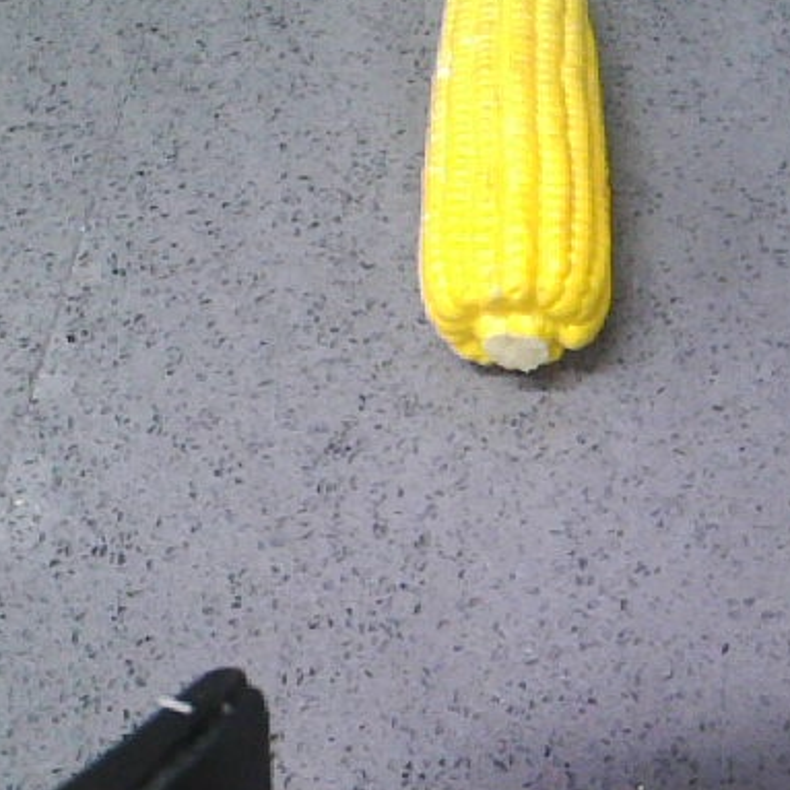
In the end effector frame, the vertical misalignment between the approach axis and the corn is 4.5cm up.
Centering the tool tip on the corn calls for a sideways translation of 1.2cm to the left.
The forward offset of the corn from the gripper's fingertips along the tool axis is 16.9cm.
